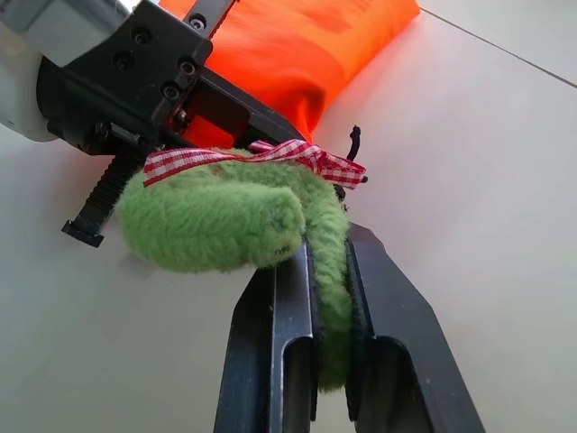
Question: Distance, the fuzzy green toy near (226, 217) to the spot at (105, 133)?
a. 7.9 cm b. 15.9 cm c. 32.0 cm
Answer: a

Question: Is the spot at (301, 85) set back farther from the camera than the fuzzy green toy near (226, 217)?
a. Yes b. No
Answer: a

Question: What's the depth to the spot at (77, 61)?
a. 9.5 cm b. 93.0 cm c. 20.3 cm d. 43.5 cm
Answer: a

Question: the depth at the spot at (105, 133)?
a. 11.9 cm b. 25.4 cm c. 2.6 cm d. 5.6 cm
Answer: a

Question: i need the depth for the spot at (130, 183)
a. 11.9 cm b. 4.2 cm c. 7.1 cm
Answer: c

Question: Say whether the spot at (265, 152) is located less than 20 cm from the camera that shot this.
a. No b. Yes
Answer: b

